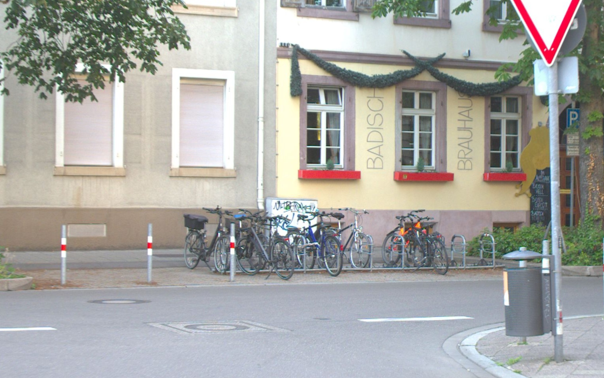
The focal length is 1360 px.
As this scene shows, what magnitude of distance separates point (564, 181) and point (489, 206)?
5.80 metres

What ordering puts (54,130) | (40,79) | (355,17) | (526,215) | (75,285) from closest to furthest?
1. (75,285)
2. (40,79)
3. (54,130)
4. (355,17)
5. (526,215)

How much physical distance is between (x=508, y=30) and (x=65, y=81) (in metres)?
11.0

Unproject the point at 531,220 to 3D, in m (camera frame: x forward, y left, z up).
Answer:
(32.82, -5.53, -0.75)

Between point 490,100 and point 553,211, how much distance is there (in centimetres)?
319

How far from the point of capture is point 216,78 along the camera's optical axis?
2920cm

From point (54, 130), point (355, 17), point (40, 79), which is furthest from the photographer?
point (355, 17)

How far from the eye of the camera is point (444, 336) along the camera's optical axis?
14.8m

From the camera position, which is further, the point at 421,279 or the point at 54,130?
the point at 54,130

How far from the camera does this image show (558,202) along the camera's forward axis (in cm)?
3298

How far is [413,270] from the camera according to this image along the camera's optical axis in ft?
85.3

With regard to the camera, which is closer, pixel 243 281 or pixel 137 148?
pixel 243 281

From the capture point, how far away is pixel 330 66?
30324 mm

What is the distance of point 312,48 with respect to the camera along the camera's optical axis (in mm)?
30109

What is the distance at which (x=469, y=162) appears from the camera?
32.0 m

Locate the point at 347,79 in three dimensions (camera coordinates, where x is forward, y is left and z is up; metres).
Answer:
(30.56, -1.02, 2.45)

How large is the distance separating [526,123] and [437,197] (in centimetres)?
353

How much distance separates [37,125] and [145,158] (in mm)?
2385

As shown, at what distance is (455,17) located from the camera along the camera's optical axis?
1255 inches

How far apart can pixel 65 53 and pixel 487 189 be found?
1236 centimetres

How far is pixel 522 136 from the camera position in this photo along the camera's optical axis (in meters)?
33.0

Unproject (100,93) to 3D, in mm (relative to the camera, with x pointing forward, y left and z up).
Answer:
(22929, 3389, 1596)
